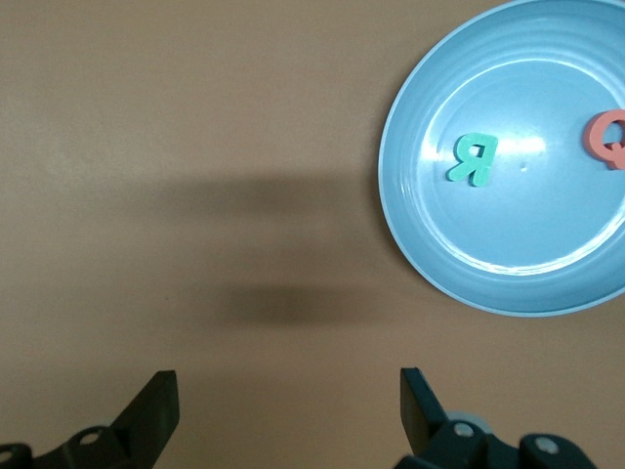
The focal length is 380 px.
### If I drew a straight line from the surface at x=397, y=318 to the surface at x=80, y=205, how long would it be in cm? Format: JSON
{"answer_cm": 26.8}

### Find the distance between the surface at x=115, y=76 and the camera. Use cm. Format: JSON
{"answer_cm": 28.2}

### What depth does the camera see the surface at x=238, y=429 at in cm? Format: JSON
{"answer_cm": 32.1}

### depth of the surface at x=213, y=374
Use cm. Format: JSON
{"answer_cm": 31.5}

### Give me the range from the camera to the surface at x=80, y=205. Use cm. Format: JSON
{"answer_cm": 30.4}

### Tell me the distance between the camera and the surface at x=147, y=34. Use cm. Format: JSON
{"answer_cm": 27.3}

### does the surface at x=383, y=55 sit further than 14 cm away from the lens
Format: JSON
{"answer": true}

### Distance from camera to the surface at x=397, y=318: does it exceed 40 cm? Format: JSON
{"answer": false}

